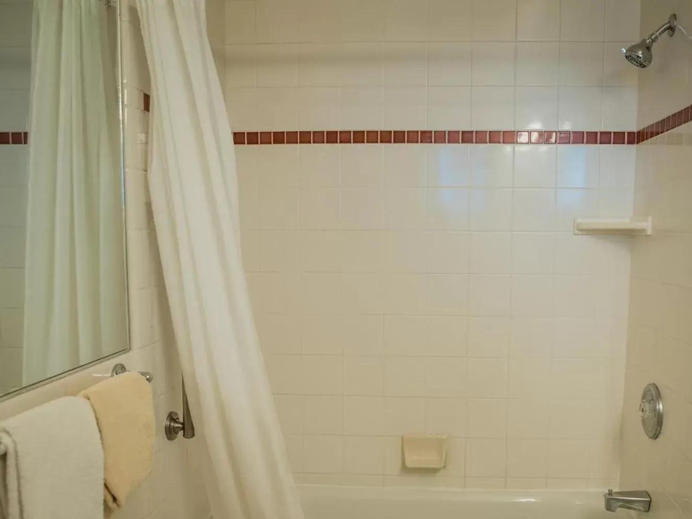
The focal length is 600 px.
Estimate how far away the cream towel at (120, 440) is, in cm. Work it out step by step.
Edges: (94, 384), (123, 504)
Physical size ~ 27.5 cm
Size in the image = sqrt((123 - 94)**2 + (504 - 384)**2) = 123 px
Depth = focal length * physical size / size in the image = 600 * 27.5 / 123 = 134.1 cm
